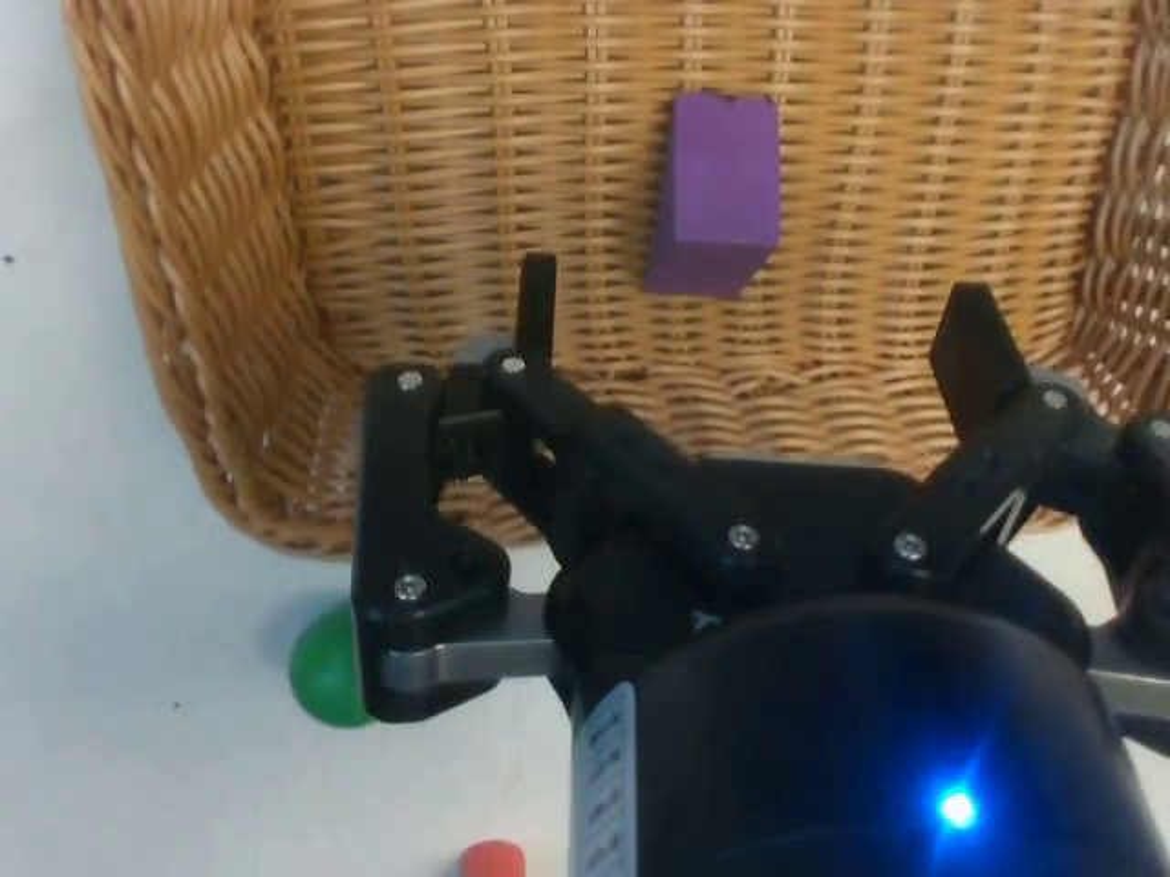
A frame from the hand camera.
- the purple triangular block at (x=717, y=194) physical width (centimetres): 3.2
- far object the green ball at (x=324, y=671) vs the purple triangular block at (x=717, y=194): green ball
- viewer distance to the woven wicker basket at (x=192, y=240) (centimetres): 26.6
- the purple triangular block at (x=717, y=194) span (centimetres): 5.7
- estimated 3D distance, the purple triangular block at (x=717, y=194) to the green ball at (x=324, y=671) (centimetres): 20.6
